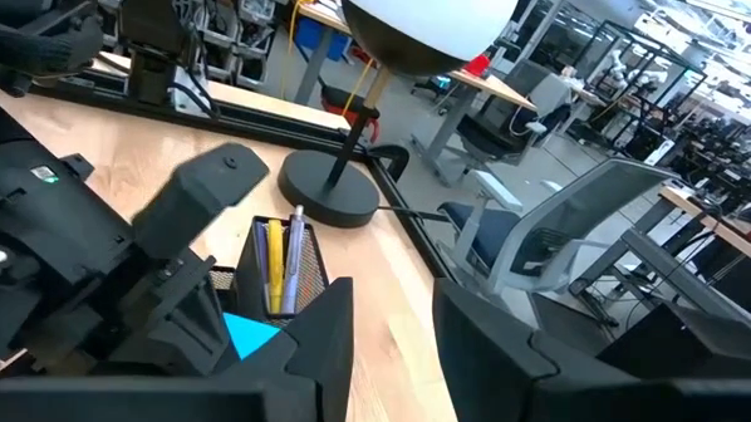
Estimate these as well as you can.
How far does the camera sit from the organizer at 246,304 (mm)? Digits only. Answer: 312
Say whether the arm needs to shift left or right to align with the organizer at 246,304. Answer: left
In the wrist cam view, is the organizer at 246,304 up or down from where the gripper points, and by how much (mm)? Digits only. Positive means up. Answer: -113
